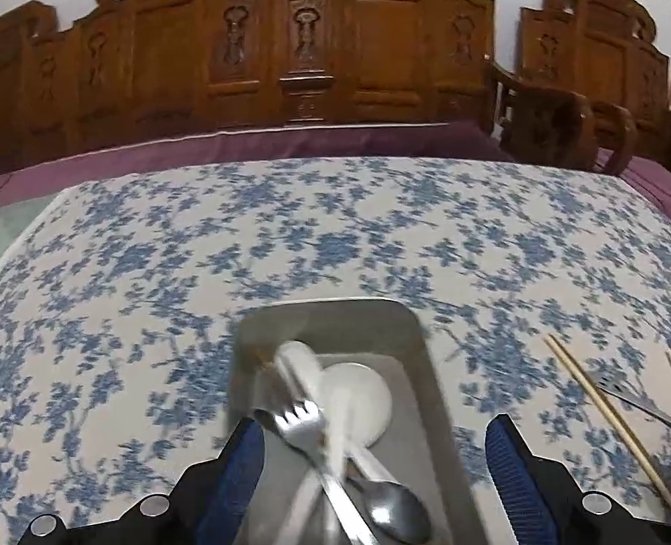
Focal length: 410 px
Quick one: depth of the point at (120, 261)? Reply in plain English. Along the camera's viewing axis, the point at (120, 261) is 425 millimeters out.
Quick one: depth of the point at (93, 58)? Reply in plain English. Along the camera's viewing axis, the point at (93, 58) is 1080 millimeters out.
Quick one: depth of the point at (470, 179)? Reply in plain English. Along the camera's viewing axis, the point at (470, 179) is 598 millimeters out.
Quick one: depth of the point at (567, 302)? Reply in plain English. Along the camera's viewing axis, the point at (567, 302) is 363 millimeters out.
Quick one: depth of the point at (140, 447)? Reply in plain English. Along the camera's viewing axis, the point at (140, 447) is 244 millimeters out.
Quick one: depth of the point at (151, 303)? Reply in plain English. Along the camera's viewing axis, the point at (151, 303) is 365 millimeters out.
